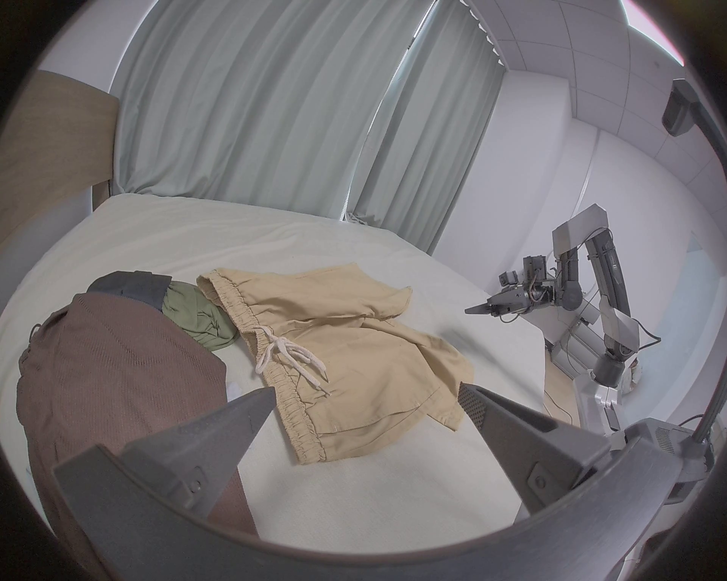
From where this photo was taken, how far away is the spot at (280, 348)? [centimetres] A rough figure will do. The spot at (280, 348) sits 23cm from the camera.
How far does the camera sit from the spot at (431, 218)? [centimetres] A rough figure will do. The spot at (431, 218) is at a depth of 200cm.
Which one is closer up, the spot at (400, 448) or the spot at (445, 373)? Comparing the spot at (400, 448) with the spot at (445, 373), the nearer to the camera is the spot at (400, 448).
